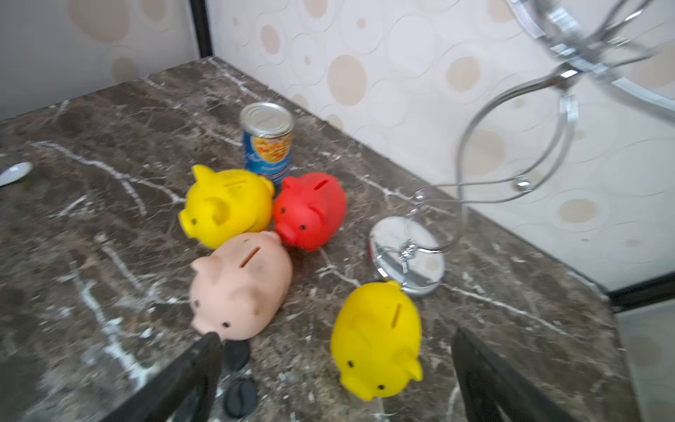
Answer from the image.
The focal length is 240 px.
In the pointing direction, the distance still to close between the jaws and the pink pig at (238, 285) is 119mm.
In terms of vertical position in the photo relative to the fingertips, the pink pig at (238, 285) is further up.
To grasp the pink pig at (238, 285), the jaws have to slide left.
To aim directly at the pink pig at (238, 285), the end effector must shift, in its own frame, down.
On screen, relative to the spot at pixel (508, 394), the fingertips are higher.
